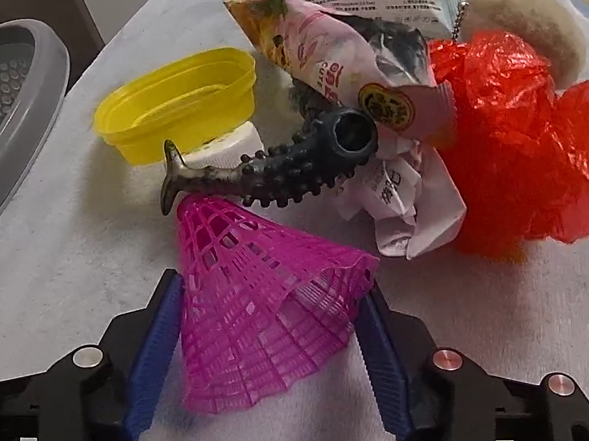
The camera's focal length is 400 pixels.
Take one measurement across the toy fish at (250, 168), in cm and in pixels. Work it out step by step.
Actual span ~ 7.4 cm
Edges: (162, 185), (377, 145)
Span in the image = sqrt((377 - 162)**2 + (185 - 145)**2) = 219 px
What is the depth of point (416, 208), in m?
0.12
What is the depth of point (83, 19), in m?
0.60
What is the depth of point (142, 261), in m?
0.15
